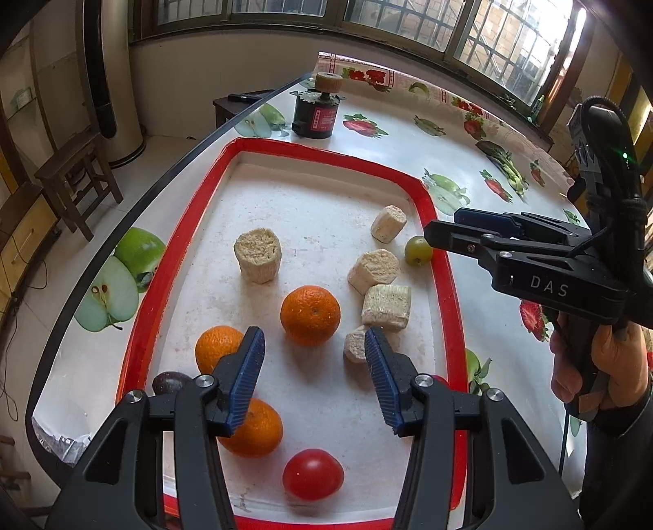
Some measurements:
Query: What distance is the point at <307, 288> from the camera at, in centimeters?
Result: 14.7 centimeters.
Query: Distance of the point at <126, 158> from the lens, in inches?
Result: 51.4 inches.
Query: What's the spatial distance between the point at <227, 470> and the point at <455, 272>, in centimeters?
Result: 25.2 centimeters.
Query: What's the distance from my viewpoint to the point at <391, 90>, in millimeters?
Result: 430 millimeters.
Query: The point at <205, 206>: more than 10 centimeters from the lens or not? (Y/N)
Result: Y.
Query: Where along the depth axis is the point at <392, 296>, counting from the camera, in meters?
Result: 0.153 meters.
